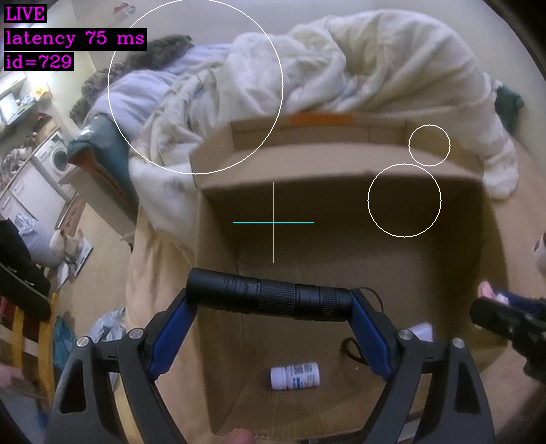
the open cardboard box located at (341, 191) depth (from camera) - 16 centimetres
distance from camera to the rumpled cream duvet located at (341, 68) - 28 centimetres
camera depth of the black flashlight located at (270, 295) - 10 centimetres
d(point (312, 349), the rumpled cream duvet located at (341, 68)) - 43 centimetres
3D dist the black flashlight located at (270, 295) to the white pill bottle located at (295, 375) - 13 centimetres
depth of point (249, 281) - 10 centimetres
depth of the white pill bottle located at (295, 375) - 17 centimetres
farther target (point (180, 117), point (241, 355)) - point (180, 117)
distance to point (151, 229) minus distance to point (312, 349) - 15 centimetres
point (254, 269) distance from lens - 23 centimetres
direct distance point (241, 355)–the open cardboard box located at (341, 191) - 19 centimetres
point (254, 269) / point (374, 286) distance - 14 centimetres
